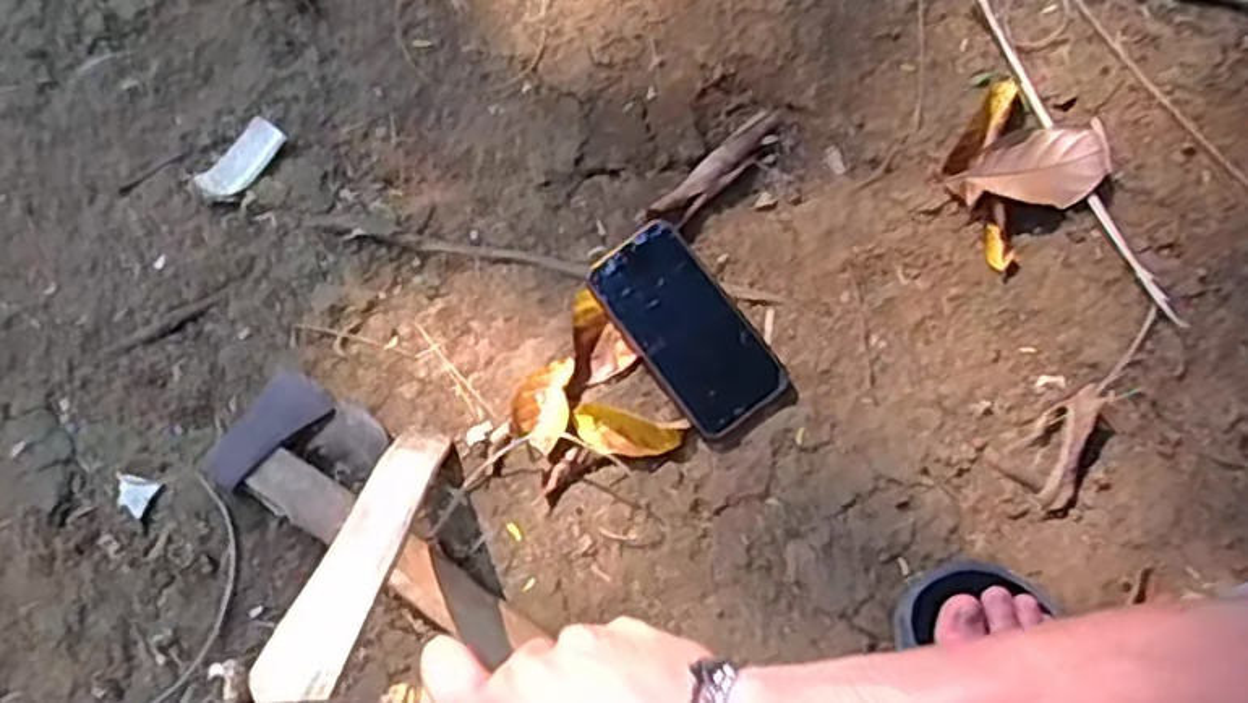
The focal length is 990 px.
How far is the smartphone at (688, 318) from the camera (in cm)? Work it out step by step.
Edges: (619, 244), (753, 415)
Physical size across the line of sight ≈ 14.8 cm
Size in pixels = √((753 - 619)² + (415 - 244)²) = 217 px
Depth = focal length × physical size / size in pixels = 990 × 14.8 / 217 = 67.5 cm
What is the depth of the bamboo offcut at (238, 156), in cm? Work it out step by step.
Edges: (204, 198), (278, 127)
Physical size across the line of sight ≈ 7.5 cm
Size in pixels = √((278 - 204)² + (198 - 127)²) = 103 px
Depth = focal length × physical size / size in pixels = 990 × 7.5 / 103 = 72.1 cm
